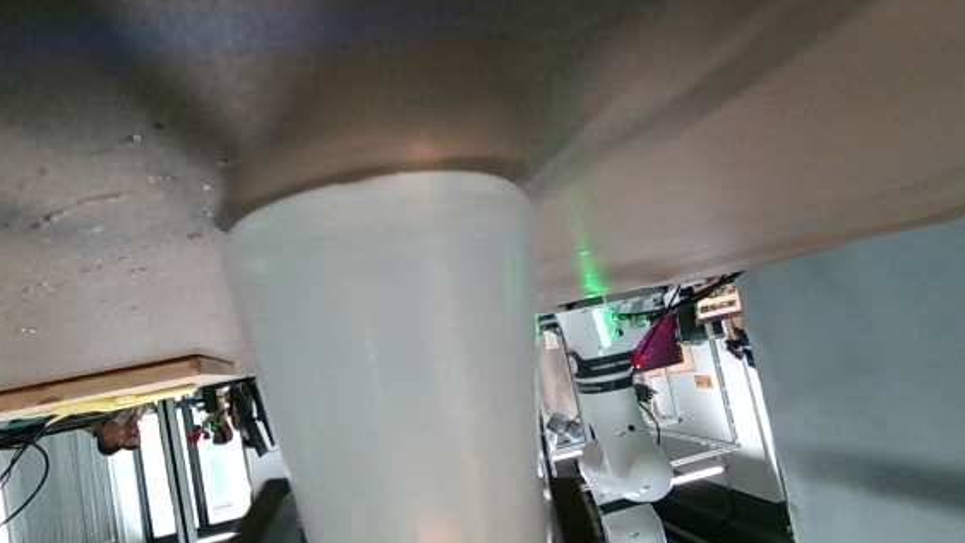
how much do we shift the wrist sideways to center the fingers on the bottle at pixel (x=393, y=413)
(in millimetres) 3 millimeters to the left or so.
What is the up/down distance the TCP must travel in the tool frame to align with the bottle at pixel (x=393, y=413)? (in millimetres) That's 35 millimeters up, gripper frame.
